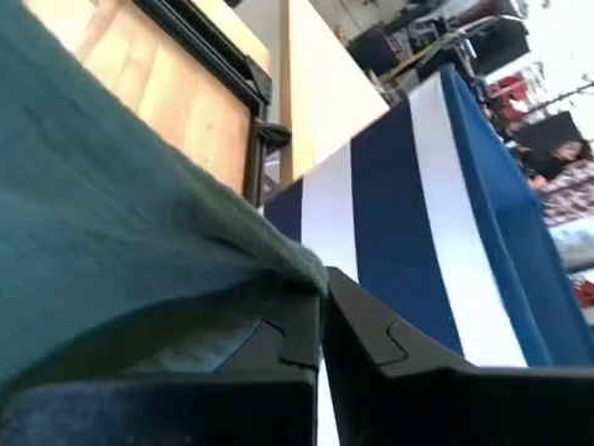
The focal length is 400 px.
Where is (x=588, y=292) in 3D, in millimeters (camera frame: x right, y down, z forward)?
(2383, 574, 3392)

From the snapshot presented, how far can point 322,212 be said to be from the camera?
1.243 ft

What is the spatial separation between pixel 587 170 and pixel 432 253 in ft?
13.00

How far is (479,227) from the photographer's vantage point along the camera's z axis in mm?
250

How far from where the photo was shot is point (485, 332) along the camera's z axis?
230mm

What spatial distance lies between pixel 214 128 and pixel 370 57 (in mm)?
3850

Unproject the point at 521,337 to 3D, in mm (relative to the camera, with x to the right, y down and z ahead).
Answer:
(118, 60, 216)

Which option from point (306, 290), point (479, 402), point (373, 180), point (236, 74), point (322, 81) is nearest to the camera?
point (479, 402)

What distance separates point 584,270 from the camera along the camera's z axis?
131.78 inches

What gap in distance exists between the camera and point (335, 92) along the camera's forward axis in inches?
34.17

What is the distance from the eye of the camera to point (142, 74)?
443 mm

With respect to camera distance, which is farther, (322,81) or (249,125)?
(322,81)

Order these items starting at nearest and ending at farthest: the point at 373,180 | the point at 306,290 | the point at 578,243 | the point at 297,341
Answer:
the point at 297,341 → the point at 306,290 → the point at 373,180 → the point at 578,243

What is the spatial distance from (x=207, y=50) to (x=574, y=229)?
3.82 m

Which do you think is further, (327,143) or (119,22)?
(327,143)

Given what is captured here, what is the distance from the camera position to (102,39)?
411 millimetres

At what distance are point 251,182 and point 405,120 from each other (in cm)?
23.9

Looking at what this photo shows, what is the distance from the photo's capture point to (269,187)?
55.6 cm

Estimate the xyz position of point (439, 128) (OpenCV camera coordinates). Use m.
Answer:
(0.108, -0.072, 0.310)

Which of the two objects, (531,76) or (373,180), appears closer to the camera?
(373,180)

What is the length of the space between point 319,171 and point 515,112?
409.0 cm

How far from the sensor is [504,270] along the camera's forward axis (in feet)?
0.76
